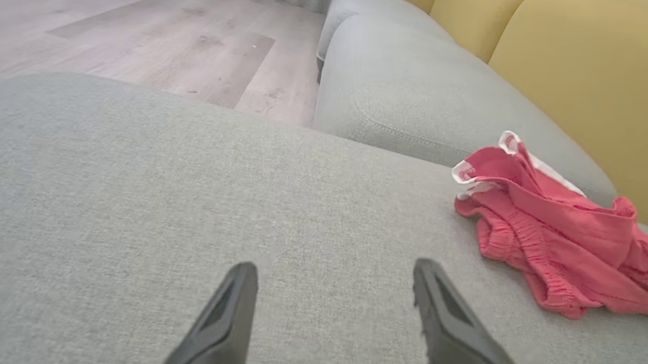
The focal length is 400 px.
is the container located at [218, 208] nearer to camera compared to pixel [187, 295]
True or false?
No container in view.
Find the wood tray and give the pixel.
Not in this picture.
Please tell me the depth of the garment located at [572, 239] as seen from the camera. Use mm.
283
